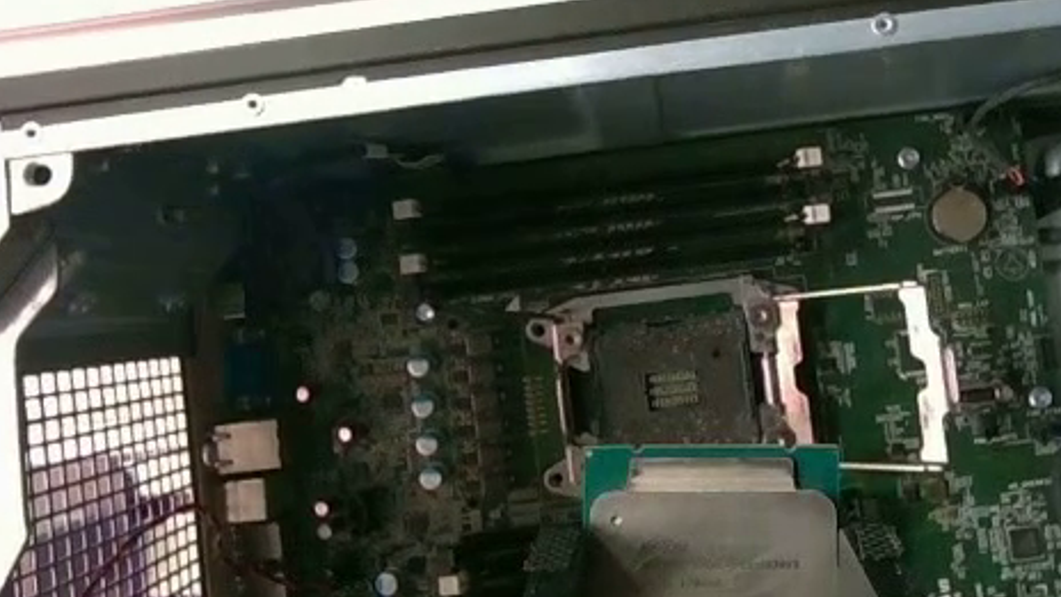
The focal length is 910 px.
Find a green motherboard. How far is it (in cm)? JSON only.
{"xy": [412, 287], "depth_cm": 33.5}
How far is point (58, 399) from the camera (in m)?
0.24
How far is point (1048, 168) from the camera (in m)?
0.35
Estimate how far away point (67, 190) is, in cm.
20.2
